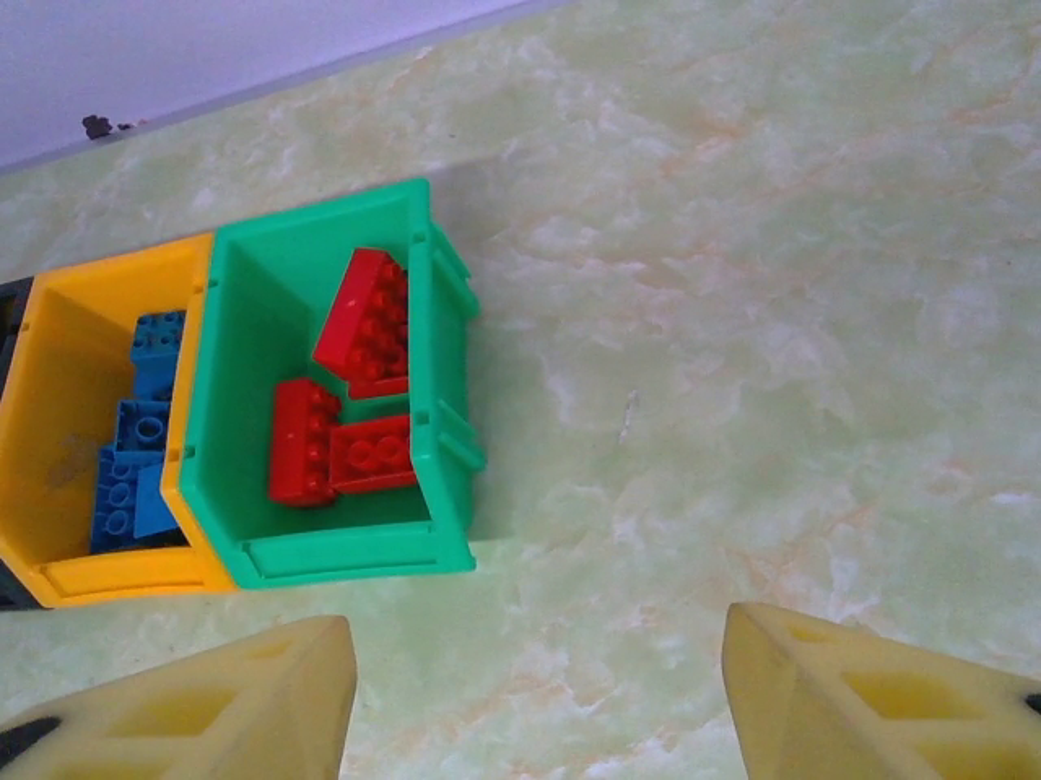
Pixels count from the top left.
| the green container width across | 12.9 cm. |
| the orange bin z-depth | 35.8 cm. |
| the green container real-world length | 18.3 cm. |
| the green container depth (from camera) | 34.6 cm. |
